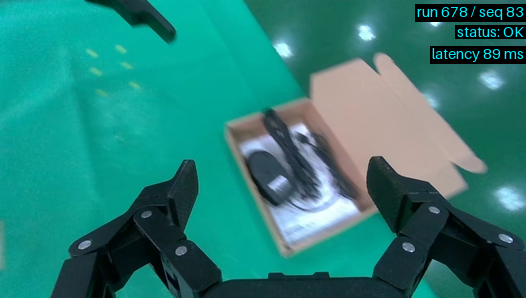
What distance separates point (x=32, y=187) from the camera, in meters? 0.42
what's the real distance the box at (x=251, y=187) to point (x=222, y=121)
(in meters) 0.16
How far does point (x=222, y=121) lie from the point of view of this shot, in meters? 0.55
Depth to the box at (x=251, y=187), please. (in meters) 0.48
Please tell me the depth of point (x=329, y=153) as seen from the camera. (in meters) 0.52
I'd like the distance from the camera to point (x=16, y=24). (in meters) 0.58
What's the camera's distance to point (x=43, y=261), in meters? 0.38
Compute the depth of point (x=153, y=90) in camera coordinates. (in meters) 0.56
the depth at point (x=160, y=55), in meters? 0.61
